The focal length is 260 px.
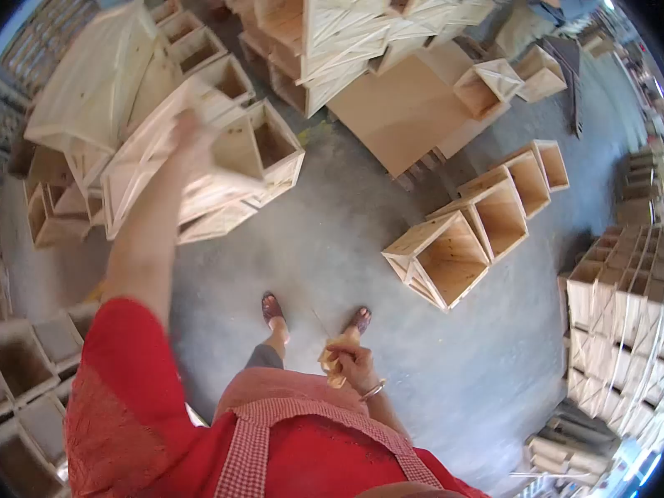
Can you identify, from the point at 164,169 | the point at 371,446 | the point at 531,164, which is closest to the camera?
the point at 371,446

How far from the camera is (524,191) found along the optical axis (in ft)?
2.994

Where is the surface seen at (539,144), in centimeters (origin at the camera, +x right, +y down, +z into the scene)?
(98.3, -49.6, 82.5)

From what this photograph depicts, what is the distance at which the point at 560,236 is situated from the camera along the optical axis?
4.286 ft

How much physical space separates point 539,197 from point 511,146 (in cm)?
58.3

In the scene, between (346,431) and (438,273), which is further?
(438,273)

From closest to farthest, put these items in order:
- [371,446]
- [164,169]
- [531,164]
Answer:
[371,446] < [164,169] < [531,164]

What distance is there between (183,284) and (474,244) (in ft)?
4.172

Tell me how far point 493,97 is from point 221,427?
1663 millimetres

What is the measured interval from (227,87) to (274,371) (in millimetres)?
976

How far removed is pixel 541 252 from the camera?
1.273 metres

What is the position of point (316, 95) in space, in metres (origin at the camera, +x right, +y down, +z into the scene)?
(-0.059, -0.636, 0.919)

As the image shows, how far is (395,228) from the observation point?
3.972 ft

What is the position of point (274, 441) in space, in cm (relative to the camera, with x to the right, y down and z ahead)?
(-5.2, 18.0, 18.4)

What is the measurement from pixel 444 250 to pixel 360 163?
1.865 feet

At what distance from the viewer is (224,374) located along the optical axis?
108.9 centimetres

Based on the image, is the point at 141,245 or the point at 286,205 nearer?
the point at 141,245

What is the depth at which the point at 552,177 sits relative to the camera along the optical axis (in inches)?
31.98

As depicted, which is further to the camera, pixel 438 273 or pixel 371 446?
pixel 438 273

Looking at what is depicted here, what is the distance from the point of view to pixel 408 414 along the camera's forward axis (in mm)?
1280

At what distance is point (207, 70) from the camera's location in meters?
0.735

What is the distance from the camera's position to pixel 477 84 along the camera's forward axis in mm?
1009

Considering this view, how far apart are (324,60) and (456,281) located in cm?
99.0
